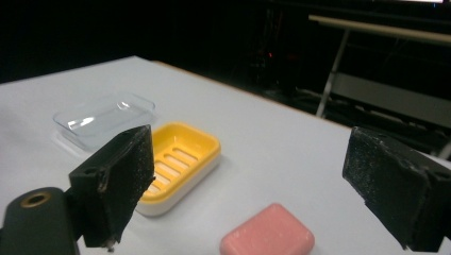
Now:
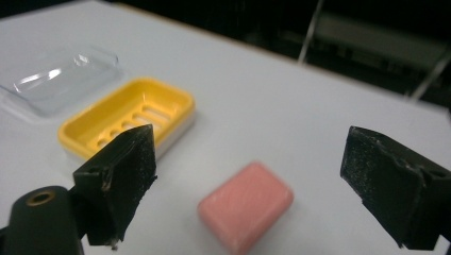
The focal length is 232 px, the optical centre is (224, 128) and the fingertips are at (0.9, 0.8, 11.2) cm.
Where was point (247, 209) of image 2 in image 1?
[269, 246]
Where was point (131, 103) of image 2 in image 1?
[163, 144]
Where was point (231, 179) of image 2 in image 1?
[253, 217]
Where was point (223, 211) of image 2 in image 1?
[246, 248]
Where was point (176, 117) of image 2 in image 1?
[203, 158]
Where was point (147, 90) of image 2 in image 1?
[178, 134]
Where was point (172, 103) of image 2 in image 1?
[200, 146]
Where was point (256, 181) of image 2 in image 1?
[278, 221]
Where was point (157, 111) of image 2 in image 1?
[187, 151]
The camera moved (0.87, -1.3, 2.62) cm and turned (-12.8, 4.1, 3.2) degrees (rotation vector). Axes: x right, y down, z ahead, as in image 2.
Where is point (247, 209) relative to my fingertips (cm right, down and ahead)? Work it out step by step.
In image 1: (269, 246)
Lens distortion: small
With the camera's turn undone = (269, 246) rotated by (12.8, -4.1, -3.2) degrees = (254, 184)
Disparity in y = 184 − 209 = -25 px
Pixels from centre = 184 − 128 = 56 px
Depth = (focal length × move down − pixels from centre × move ahead) ÷ disparity = (232 × (-1.3) − 56 × 2.62) ÷ (-25) = (-301.6 − 146.72) ÷ (-25) = -448.32 ÷ (-25) = 17.9 cm
Right of the camera = (x − centre x) × depth ÷ focal length = (247 − 224) × 17.9 ÷ 232 = 1.8 cm
Down from the camera = (y − centre y) × depth ÷ focal length = (209 − 128) × 17.9 ÷ 232 = 6.2 cm
From the fingertips = (right, down, depth) − fingertips = (1.8, 6.2, 17.9) − (0.9, 0.8, 11.2) = (0.9, 5.4, 6.7) cm
Between the fingers? no
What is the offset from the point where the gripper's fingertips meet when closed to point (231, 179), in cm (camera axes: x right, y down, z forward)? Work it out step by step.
In image 1: (253, 217)
Lens distortion: small
With the camera's turn undone = (253, 217) rotated by (12.8, -4.1, -3.2) degrees = (238, 160)
Disparity in y = 160 − 179 = -19 px
Pixels from centre = 160 − 128 = 32 px
Depth = (focal length × move down − pixels from centre × move ahead) ÷ disparity = (232 × (-1.3) − 32 × 2.62) ÷ (-19) = (-301.6 − 83.84) ÷ (-19) = -385.44 ÷ (-19) = 20.3 cm
Right of the camera = (x − centre x) × depth ÷ focal length = (231 − 224) × 20.3 ÷ 232 = 0.6 cm
Down from the camera = (y − centre y) × depth ÷ focal length = (179 − 128) × 20.3 ÷ 232 = 4.5 cm
From the fingertips = (right, down, depth) − fingertips = (0.6, 4.5, 20.3) − (0.9, 0.8, 11.2) = (-0.3, 3.7, 9.1) cm
Between the fingers? no
